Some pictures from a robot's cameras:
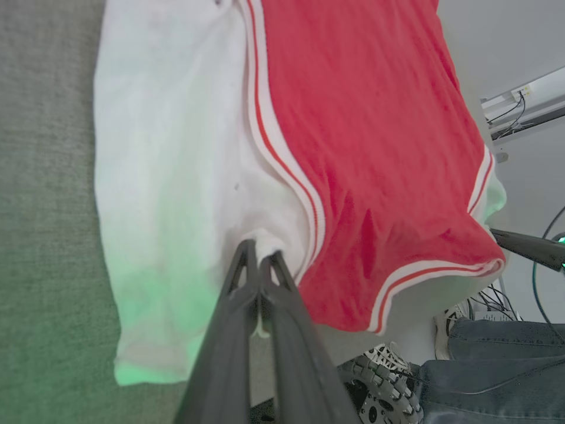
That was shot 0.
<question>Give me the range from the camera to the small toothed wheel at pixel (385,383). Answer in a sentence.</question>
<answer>The depth at the small toothed wheel at pixel (385,383) is 50.5 cm.</answer>
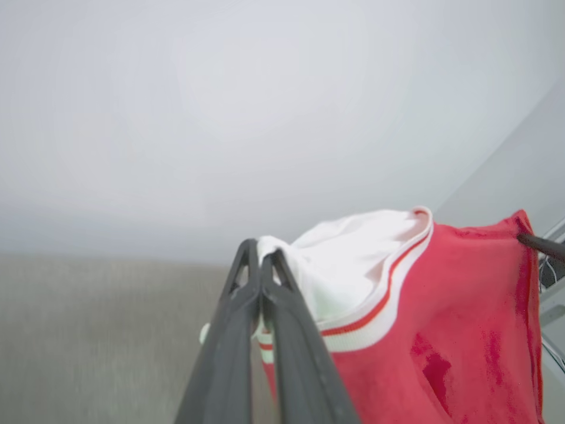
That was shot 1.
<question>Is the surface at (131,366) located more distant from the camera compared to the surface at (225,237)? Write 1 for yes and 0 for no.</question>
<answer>0</answer>
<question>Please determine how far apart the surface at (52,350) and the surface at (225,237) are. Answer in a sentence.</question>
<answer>The direct distance between the surface at (52,350) and the surface at (225,237) works out to 27.7 cm.</answer>
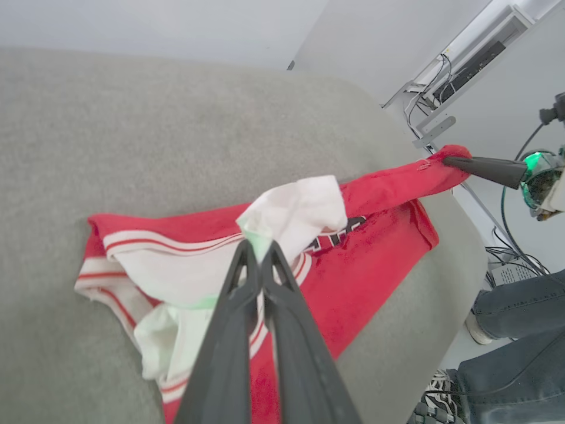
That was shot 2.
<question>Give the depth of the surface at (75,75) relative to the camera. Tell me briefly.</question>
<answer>The depth of the surface at (75,75) is 25.7 cm.</answer>
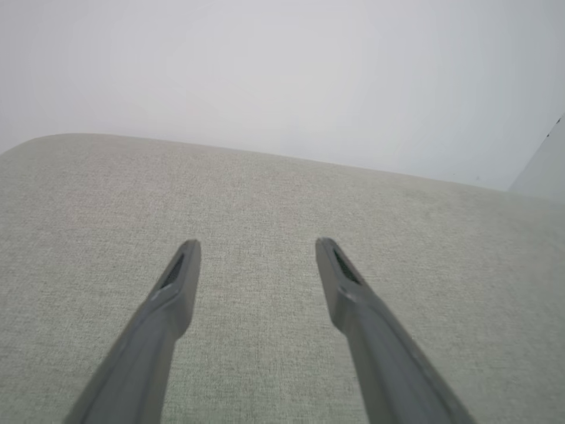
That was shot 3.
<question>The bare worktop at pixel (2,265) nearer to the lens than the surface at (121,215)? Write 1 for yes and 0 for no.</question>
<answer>1</answer>
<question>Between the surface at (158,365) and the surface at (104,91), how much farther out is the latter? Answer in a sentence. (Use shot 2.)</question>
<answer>The depth of the surface at (104,91) minus the depth of the surface at (158,365) comes out to 8.8 cm.</answer>
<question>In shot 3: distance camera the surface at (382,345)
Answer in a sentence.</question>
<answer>Relative to the camera, the surface at (382,345) sits at a depth of 7.0 cm.</answer>
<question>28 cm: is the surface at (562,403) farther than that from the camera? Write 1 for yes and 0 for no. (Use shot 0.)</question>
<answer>1</answer>
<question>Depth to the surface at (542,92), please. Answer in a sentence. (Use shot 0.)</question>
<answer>Along the camera's viewing axis, the surface at (542,92) is 132.8 cm out.</answer>
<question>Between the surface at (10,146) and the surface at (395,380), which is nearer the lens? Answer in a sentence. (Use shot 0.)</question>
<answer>Of the surface at (395,380) and the surface at (10,146), the lower depth value goes to the surface at (10,146).</answer>
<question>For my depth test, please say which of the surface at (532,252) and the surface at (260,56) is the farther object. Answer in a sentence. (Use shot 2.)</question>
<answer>Given the surface at (532,252) and the surface at (260,56), the farther one from the lens is the surface at (532,252).</answer>
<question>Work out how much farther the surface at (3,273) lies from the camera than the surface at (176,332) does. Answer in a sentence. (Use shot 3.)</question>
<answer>The extra depth of the surface at (3,273) over the surface at (176,332) is 12.7 cm.</answer>
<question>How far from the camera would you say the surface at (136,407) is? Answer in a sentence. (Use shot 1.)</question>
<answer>As far as I can tell, the surface at (136,407) is 20.5 cm from the camera.</answer>
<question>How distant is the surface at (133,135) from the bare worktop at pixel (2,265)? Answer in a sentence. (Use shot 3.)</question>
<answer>The surface at (133,135) lies at a distance from the bare worktop at pixel (2,265) of about 41.1 cm.</answer>
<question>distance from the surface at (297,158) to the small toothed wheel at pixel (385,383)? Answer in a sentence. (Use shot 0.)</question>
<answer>The surface at (297,158) and the small toothed wheel at pixel (385,383) are 49.9 cm apart.</answer>
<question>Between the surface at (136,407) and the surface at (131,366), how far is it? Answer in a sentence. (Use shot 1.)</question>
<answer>As the crow flies, the surface at (131,366) to the surface at (136,407) is 3.1 cm.</answer>
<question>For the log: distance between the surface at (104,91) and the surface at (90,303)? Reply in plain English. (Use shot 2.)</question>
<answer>Straight-line distance, the surface at (104,91) to the surface at (90,303): 20.1 cm.</answer>
